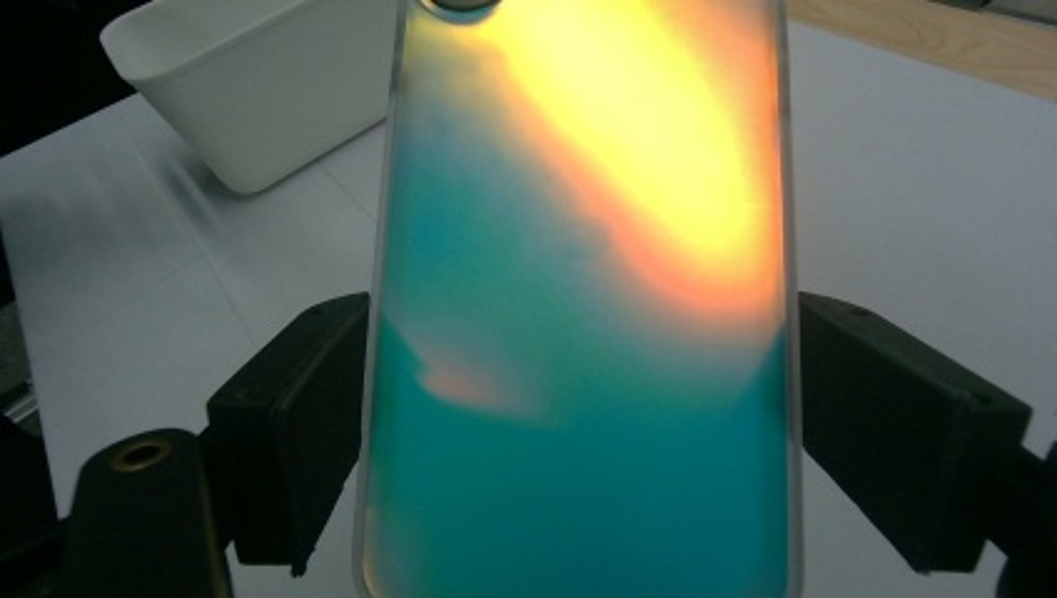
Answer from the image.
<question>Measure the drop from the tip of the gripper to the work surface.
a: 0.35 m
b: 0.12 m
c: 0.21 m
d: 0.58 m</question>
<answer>b</answer>
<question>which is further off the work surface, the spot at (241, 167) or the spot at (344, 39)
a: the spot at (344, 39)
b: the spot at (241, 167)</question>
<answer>a</answer>
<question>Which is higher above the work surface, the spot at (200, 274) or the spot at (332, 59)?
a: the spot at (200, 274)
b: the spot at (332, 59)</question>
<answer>b</answer>
